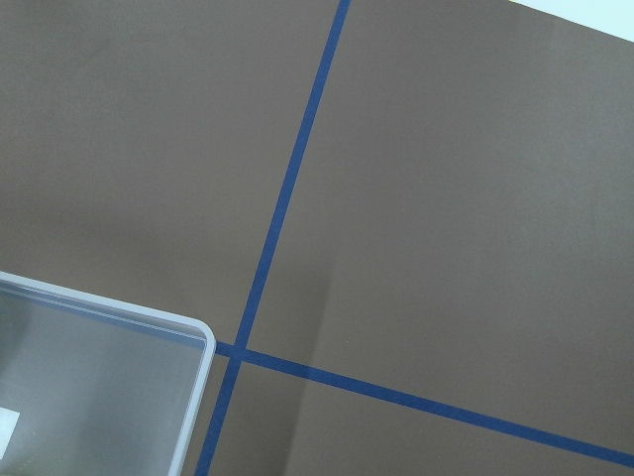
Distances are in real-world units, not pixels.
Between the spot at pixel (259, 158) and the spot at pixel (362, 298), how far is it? 0.153 metres.
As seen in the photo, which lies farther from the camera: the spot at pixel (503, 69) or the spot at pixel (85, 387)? The spot at pixel (503, 69).
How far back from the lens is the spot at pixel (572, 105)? 0.451 metres.
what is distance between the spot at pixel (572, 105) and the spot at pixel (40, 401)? 0.539 metres.
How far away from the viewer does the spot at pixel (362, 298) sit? 0.395 metres.
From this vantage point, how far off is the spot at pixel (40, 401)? 0.355 metres.
